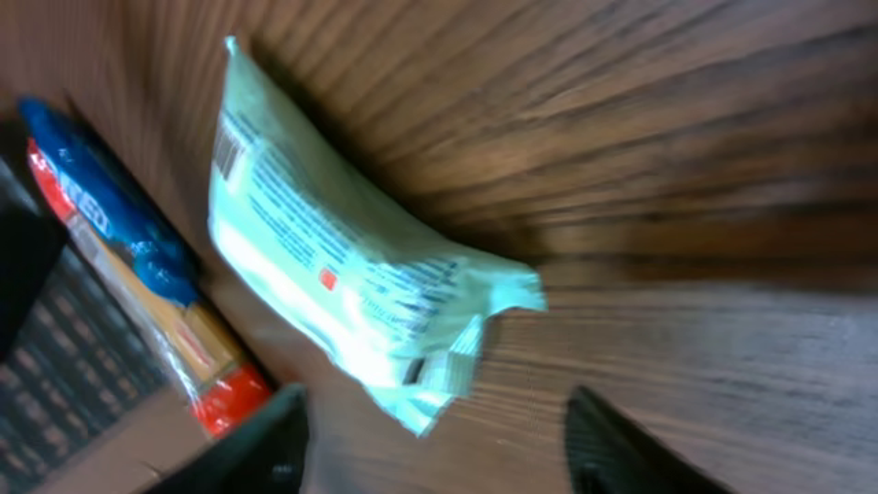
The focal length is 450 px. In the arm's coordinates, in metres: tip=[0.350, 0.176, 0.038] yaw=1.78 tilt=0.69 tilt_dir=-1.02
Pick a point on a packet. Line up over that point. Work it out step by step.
Packet: at (391, 294)
Where the gripper would land: (532, 297)
Offset right in the picture ≈ -0.025 m
Offset up in the picture ≈ 0.008 m
Picture right, in the arm's axes = (cos(yaw), sin(yaw)) = (cos(1.78), sin(1.78)) = (-0.208, 0.978)
Picture up, in the arm's axes = (-sin(yaw), cos(yaw)) = (-0.978, -0.208)
Move = offset right * picture right + offset up * picture up = -0.025 * (-0.208, 0.978) + 0.008 * (-0.978, -0.208) = (-0.003, -0.026) m
New position = tip + move = (0.350, 0.176) + (-0.003, -0.026) = (0.347, 0.150) m
Length of the move = sqrt((-0.003)^2 + (-0.026)^2) = 0.026 m
Lined up before moving (within 0.02 m)? 0.026 >= 0.02, so no
